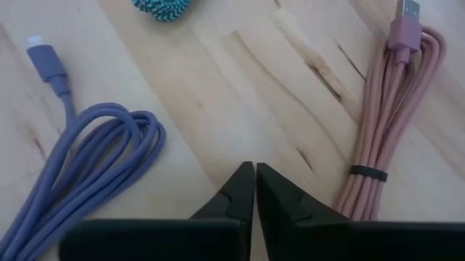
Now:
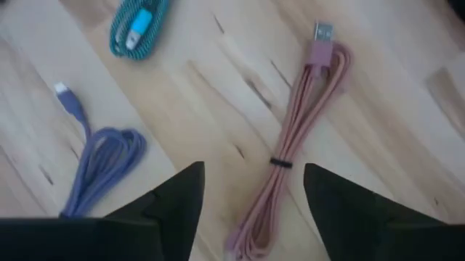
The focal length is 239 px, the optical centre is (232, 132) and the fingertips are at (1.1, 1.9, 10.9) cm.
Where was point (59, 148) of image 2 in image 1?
[18, 139]
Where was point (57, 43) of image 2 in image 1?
out of view
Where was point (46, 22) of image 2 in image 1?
out of view
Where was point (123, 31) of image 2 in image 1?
out of view
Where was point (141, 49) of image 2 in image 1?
[174, 5]
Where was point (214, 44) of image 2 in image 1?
[268, 17]
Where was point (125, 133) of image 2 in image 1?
[136, 117]
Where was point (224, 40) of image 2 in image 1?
[279, 15]
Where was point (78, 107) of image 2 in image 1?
[61, 73]
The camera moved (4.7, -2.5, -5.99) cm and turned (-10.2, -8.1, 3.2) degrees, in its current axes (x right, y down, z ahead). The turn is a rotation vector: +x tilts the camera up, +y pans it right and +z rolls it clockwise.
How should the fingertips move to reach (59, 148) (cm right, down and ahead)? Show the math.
In image 1: (18, 139)
Lens distortion: small
With the camera's turn undone = (18, 139) rotated by (10.2, 8.1, -3.2) degrees = (71, 108)
Parallax in y = 108 - 148 = -40 px
Pixels from centre = 108 - 132 = -24 px
Depth = (focal length · move down - pixels from centre · move ahead) / parallax = (239 · (-2.5) - (-24) · (-5.99)) / (-40) = (-597.5 - 143.76) / (-40) = -741.26 / (-40) = 18.5 cm
Right of the camera = (x - centre x) · depth / focal length = (59 - 232) · 18.5 / 239 = -13.4 cm
Down from the camera = (y - centre y) · depth / focal length = (148 - 132) · 18.5 / 239 = 1.2 cm
Offset = (right, down, depth) - fingertips = (-13.4, 1.2, 18.5) - (1.1, 1.9, 10.9) = (-14.5, -0.7, 7.6) cm
If I closed now, would that point be between the fingertips? no
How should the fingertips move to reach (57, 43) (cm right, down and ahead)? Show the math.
In image 1: out of view, so can't triangulate
Estimated depth ≈ 17.7 cm
Right of the camera = (x - centre x) · depth / focal length = (57 - 232) · 17.7 / 239 = -13.0 cm
Down from the camera = (y - centre y) · depth / focal length = (43 - 132) · 17.7 / 239 = -6.6 cm
Offset = (right, down, depth) - fingertips = (-13.0, -6.6, 17.7) - (1.1, 1.9, 10.9) = (-14.1, -8.5, 6.8) cm
If I closed now, would that point be between the fingertips? no
